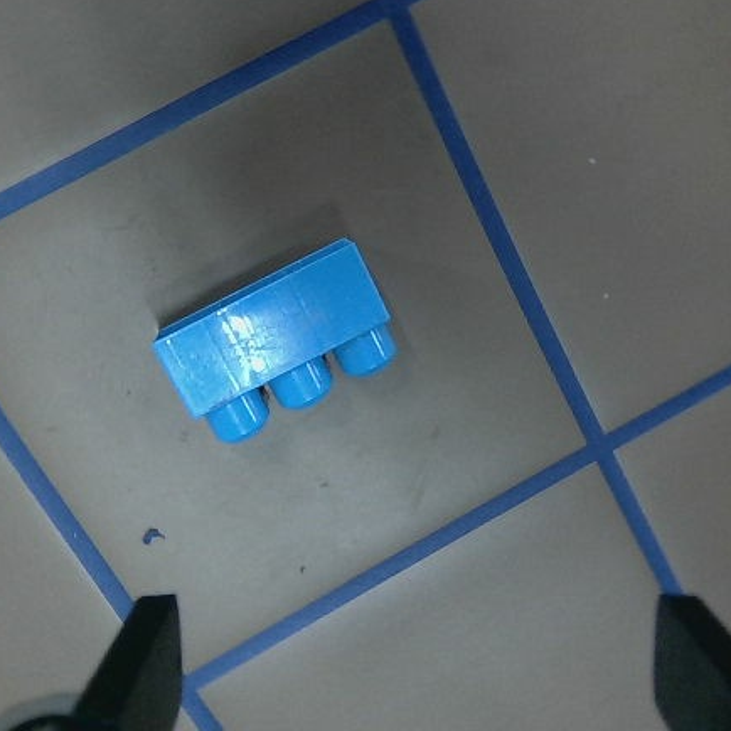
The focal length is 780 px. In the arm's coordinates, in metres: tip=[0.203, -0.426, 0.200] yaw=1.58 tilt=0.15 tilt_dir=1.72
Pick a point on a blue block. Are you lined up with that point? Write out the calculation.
Blue block: at (268, 334)
Spot straight below the gripper: (327, 413)
Error right in the picture ≈ -0.027 m
Error up in the picture ≈ 0.041 m
Picture right, in the arm's axes = (cos(yaw), sin(yaw)) = (cos(1.58), sin(1.58)) = (-0.009, 1.000)
Picture up, in the arm's axes = (-sin(yaw), cos(yaw)) = (-1.000, -0.009)
Move = error right × picture right + error up × picture up = -0.027 × (-0.009, 1.000) + 0.041 × (-1.000, -0.009) = (-0.041, -0.027) m
Goal = tip + move = (0.203, -0.426) + (-0.041, -0.027) = (0.162, -0.453) m
Length of the move = √((-0.041)² + (-0.027)²) = 0.049 m
Lined up (within 0.02 m)? 0.049 ≥ 0.02, so no
